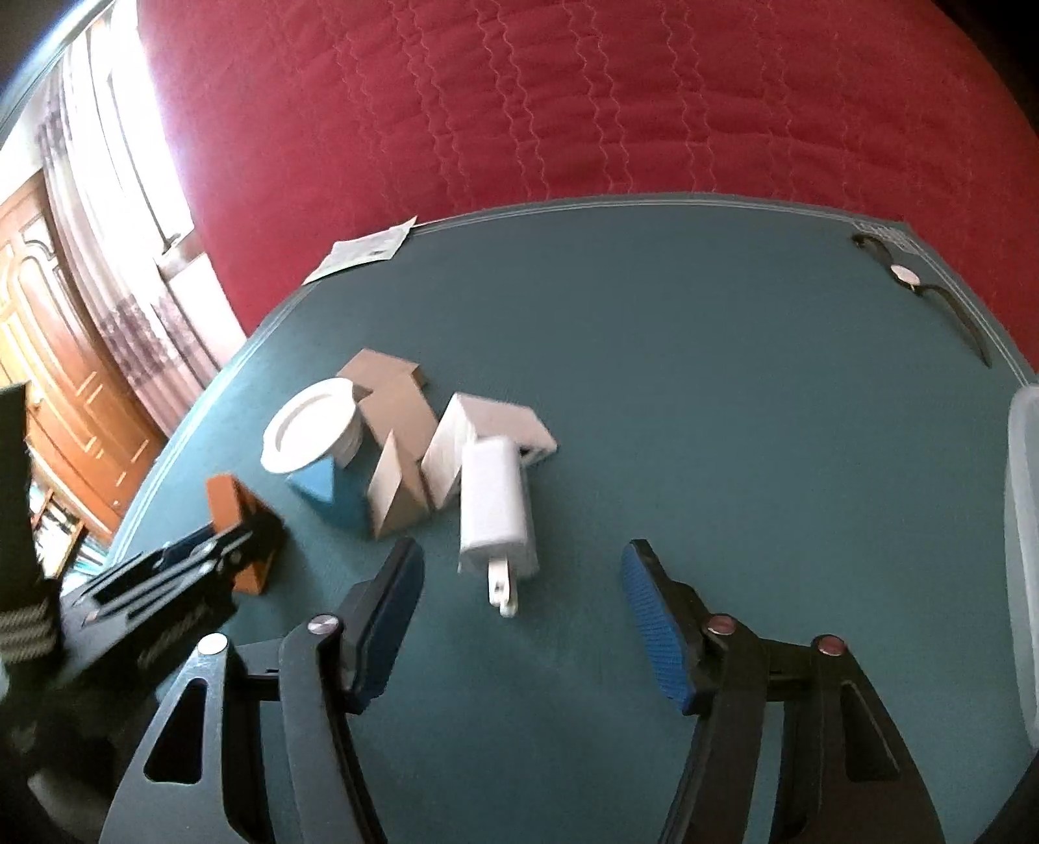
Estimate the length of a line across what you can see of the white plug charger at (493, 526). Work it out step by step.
Physical size ≈ 2.3 cm
Edge pixels: (460, 526), (532, 526)
Size in the image = 532 − 460 = 72 px
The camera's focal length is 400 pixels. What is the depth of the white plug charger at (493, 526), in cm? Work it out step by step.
Distance = focal length × physical size / size in the image = 400 × 2.3 / 72 = 12.8 cm
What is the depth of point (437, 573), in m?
0.147
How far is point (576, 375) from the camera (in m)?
0.201
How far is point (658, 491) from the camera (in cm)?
14.8
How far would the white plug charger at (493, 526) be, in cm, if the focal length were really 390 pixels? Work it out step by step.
Distance = focal length × physical size / size in the image = 390 × 2.3 / 72 = 12.5 cm
